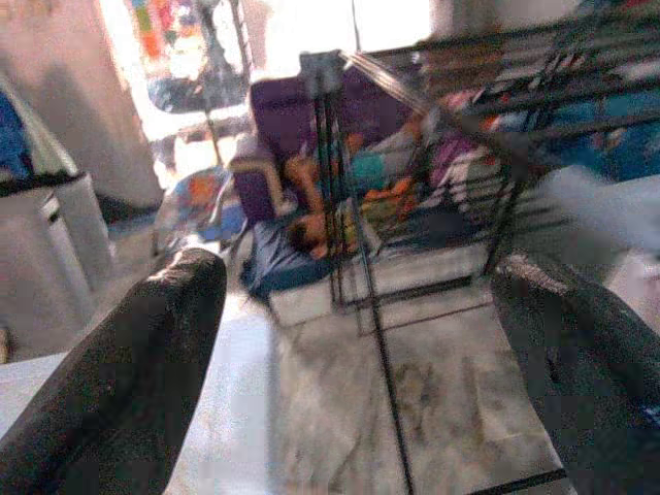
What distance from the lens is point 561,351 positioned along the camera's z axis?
0.246 ft

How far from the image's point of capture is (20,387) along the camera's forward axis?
1.070ft

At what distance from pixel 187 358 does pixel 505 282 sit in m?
0.070

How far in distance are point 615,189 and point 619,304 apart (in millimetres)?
187

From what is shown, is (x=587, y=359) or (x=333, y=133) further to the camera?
(x=333, y=133)

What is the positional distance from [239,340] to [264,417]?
81mm

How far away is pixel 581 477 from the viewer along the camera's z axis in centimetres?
7.2

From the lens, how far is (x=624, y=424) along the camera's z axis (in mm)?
60

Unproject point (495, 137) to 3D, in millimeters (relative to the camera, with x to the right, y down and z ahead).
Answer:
(117, -80, 309)

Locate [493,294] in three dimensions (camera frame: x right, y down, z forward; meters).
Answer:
(0.040, 0.012, 0.106)

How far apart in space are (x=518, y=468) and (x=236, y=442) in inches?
35.13

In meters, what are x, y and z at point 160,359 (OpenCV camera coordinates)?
(-0.028, 0.018, 0.068)

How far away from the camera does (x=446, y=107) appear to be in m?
0.379

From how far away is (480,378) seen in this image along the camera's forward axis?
3.832ft

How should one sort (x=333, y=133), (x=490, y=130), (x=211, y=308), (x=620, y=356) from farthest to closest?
1. (x=333, y=133)
2. (x=490, y=130)
3. (x=211, y=308)
4. (x=620, y=356)

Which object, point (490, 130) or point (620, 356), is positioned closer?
point (620, 356)

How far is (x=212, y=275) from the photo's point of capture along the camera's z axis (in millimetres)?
91

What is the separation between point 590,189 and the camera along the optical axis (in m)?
0.230

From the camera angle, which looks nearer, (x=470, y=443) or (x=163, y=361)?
(x=163, y=361)

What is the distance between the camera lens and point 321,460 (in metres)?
1.005

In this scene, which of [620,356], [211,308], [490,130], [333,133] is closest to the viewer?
[620,356]
